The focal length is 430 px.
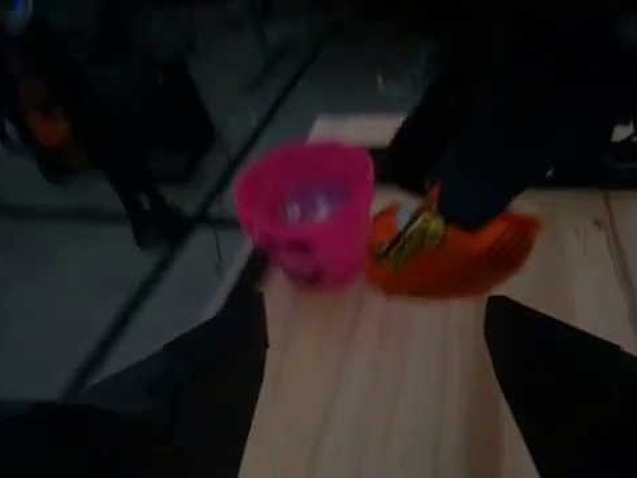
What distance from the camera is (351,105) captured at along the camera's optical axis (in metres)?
2.620

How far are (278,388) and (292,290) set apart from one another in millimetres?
119

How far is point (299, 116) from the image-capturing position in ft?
8.745

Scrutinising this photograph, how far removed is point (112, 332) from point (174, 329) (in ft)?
0.876

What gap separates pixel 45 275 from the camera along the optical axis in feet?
6.765

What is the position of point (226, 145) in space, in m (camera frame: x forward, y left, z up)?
(2.598, 0.543, 0.556)

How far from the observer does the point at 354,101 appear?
103.83 inches

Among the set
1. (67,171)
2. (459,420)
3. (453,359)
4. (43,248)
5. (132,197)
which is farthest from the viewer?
(67,171)

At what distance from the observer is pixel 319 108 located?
2.680m

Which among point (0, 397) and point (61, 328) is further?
point (61, 328)

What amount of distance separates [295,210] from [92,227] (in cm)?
209.1

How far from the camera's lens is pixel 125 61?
7.543 feet

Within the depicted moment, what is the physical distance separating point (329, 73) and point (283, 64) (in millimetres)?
492

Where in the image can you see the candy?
[417,239]

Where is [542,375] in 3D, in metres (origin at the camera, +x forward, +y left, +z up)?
(0.080, -0.044, -0.027)

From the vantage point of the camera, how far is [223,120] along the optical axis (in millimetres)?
2843

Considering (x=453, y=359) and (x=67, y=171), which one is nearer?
(x=453, y=359)

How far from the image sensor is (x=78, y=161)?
2.615m
